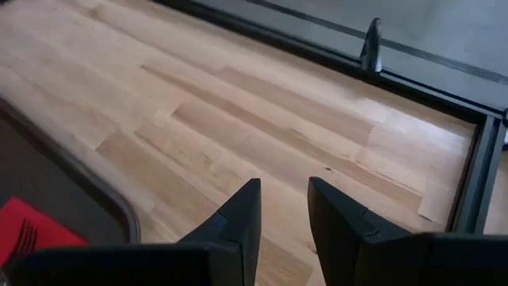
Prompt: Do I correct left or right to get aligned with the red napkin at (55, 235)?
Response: Left

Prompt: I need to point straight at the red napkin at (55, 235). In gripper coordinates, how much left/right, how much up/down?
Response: Left by 8.3 in / down by 4.6 in

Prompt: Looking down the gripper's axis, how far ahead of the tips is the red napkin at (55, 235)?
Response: Roughly 4.2 in

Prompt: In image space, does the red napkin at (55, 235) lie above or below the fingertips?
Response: Below

